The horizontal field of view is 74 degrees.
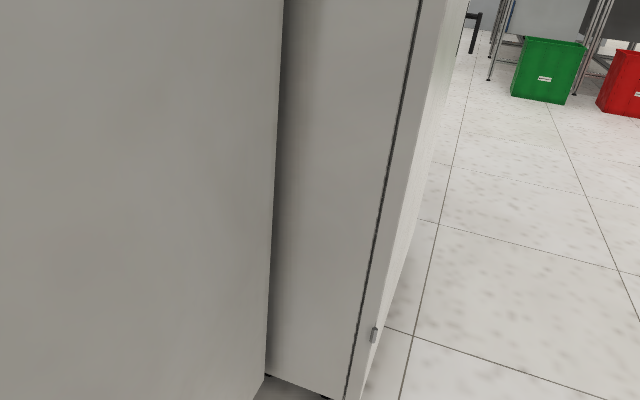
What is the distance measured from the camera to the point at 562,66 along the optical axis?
314.0 cm

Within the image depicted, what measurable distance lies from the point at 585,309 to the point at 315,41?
43.56 inches

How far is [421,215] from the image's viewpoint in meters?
1.55

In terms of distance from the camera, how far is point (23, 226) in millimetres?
249

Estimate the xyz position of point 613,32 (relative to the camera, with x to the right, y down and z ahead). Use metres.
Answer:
(2.773, -1.582, 4.036)

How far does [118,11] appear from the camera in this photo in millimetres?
275

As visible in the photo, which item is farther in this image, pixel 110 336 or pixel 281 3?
pixel 281 3

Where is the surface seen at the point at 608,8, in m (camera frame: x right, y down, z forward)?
(2.207, -1.465, 3.268)

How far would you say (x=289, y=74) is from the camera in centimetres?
55.5

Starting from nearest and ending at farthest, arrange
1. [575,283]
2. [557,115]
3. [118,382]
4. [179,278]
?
[118,382]
[179,278]
[575,283]
[557,115]

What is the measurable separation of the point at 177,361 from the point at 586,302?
1.18 metres

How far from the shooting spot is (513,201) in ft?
5.66

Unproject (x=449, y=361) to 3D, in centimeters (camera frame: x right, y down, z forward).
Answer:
(29.5, 36.8, 97.4)

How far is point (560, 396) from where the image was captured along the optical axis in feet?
3.02

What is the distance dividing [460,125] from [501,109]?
621 millimetres

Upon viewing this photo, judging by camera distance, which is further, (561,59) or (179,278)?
(561,59)

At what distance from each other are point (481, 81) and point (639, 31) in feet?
5.46

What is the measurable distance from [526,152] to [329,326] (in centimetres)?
192.0

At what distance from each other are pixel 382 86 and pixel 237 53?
7.27 inches

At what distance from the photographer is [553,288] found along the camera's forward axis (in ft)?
4.10

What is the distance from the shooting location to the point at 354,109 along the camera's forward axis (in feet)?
1.79

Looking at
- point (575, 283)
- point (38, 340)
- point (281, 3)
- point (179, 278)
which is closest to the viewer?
point (38, 340)
